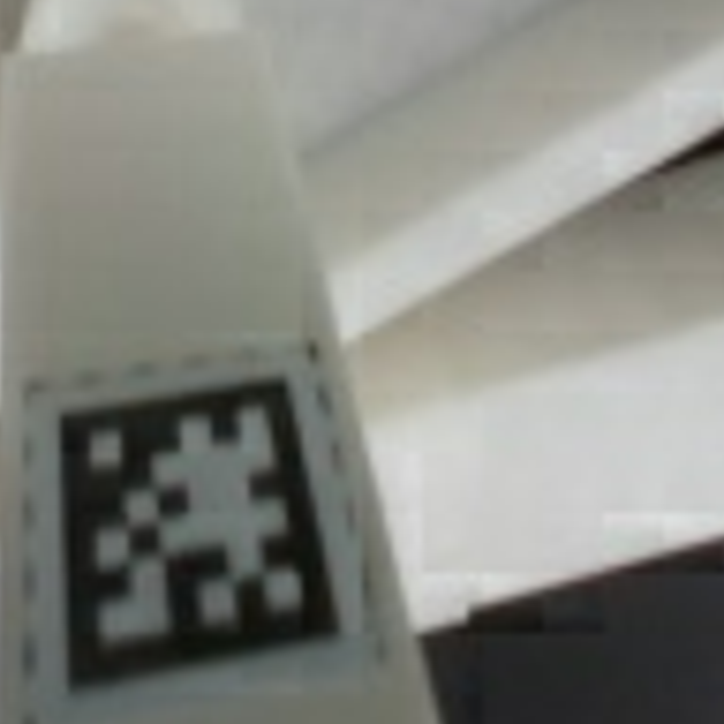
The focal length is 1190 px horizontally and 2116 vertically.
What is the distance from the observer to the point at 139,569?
9.0cm

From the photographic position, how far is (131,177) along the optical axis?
0.119 meters

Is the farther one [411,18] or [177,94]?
[411,18]

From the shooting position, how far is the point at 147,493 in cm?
9.5

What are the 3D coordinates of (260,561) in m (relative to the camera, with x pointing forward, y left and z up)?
(0.091, 0.008, -0.009)

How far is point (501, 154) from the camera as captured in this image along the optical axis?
165mm

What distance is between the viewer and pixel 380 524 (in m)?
0.094

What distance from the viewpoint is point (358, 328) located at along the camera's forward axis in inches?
6.54

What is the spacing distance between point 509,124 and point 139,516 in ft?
0.292

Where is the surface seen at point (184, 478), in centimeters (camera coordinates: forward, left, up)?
(9.5, 1.4, -0.5)

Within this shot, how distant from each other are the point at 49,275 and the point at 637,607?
5.42 inches

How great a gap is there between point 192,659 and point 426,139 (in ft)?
0.316

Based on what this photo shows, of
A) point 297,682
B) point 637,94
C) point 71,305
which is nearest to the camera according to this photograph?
point 297,682

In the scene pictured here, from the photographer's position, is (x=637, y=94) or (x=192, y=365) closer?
(x=192, y=365)

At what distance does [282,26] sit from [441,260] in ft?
0.114

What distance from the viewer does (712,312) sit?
0.576 feet

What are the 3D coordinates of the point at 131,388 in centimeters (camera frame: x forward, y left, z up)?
(10.1, 2.0, -0.1)

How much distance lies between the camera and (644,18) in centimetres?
17.5

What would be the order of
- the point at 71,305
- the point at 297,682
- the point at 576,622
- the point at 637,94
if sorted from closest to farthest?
the point at 297,682 < the point at 71,305 < the point at 637,94 < the point at 576,622

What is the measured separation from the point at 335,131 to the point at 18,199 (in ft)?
0.248

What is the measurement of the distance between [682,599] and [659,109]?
0.238ft

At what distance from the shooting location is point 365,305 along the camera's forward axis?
6.49 inches

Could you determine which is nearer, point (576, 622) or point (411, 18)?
point (411, 18)
